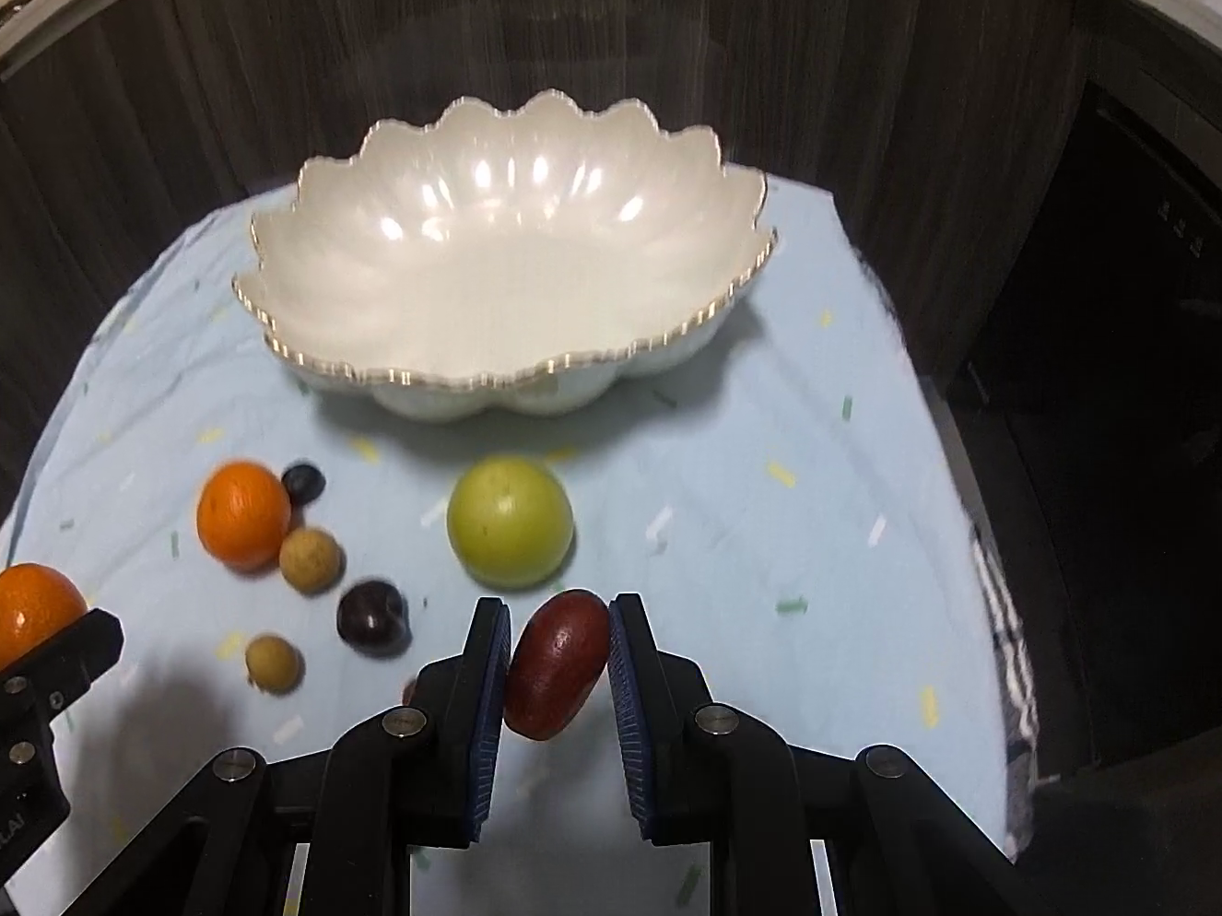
Prompt: Find the true width of the red oval fruit @ x=560, y=655.
Response: Approx. 1.8 cm

Prompt: Which is further off, the red oval fruit @ x=560, y=655 or the white scalloped bowl?
Response: The white scalloped bowl

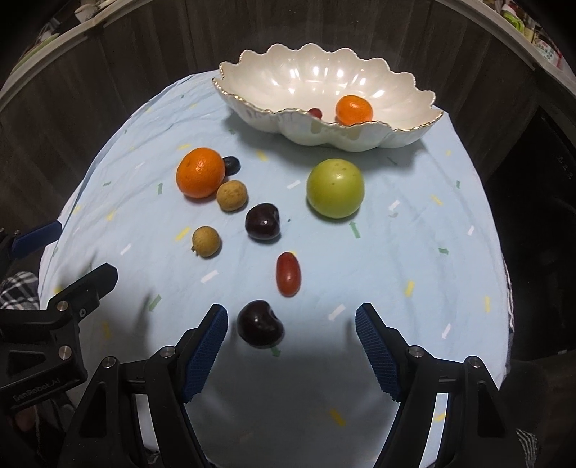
Prompt: Find the true width of the round green fruit @ x=334, y=185.
Response: Approx. 4.5 cm

Prompt: Which is further off, the white scalloped bowl or the round green fruit @ x=334, y=185?
Response: The white scalloped bowl

